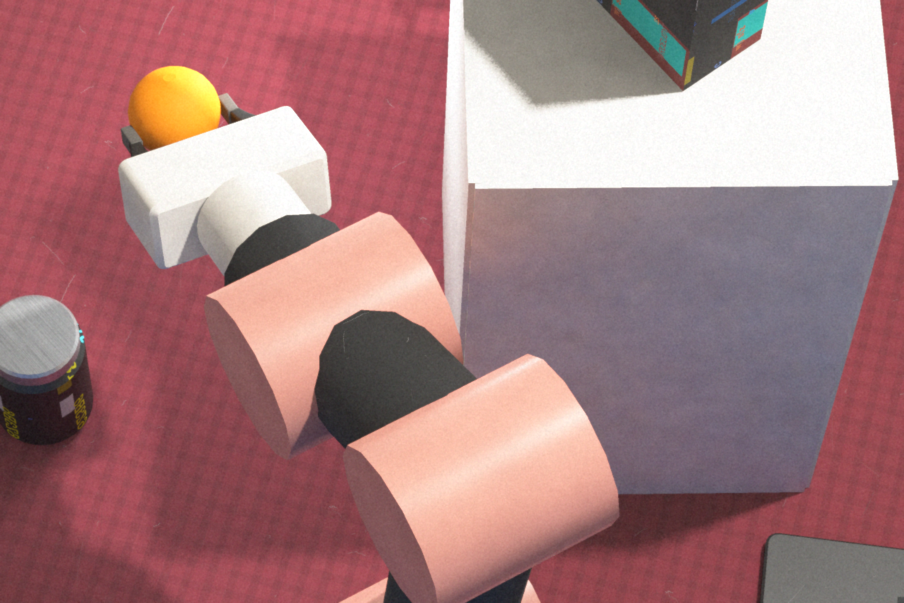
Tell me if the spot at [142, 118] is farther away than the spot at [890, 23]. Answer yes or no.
no
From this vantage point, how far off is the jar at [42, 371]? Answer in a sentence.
The camera sees the jar at [42, 371] at a depth of 2.24 metres.
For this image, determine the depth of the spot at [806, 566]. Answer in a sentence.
The depth at the spot at [806, 566] is 2.29 metres.
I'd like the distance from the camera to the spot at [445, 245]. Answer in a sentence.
Measured from the camera, the spot at [445, 245] is 2.36 metres away.
